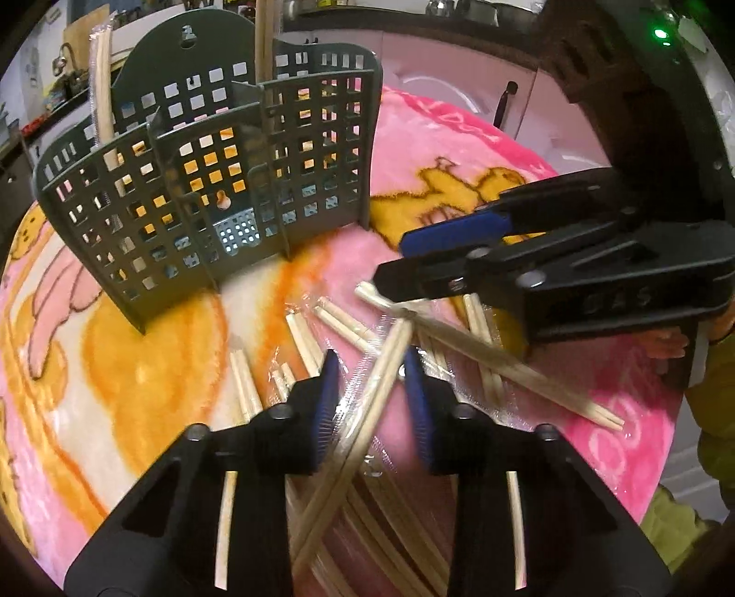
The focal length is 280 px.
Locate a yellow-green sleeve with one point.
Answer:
(717, 368)

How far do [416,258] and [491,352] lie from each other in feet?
0.229

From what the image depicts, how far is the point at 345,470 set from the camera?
3.97 inches

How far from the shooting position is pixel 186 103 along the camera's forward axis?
11.8 cm

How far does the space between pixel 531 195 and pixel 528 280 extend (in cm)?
7.8

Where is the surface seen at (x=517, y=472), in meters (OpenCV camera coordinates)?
(0.037, 0.045, 0.052)

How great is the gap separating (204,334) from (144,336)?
4.5 cm

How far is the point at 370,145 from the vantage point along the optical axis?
0.491ft

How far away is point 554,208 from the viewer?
0.356 feet

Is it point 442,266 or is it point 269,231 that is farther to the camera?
point 269,231

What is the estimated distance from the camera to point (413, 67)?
0.458 m

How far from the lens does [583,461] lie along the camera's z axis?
49 millimetres

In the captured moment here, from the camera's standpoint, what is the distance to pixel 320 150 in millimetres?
135

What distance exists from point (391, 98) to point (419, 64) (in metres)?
0.191

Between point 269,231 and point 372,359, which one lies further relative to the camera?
point 269,231

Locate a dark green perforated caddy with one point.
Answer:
[207,193]

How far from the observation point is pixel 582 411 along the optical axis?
115mm

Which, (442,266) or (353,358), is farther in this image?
(353,358)

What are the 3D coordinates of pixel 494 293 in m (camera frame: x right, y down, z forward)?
(0.038, 0.000, 0.080)
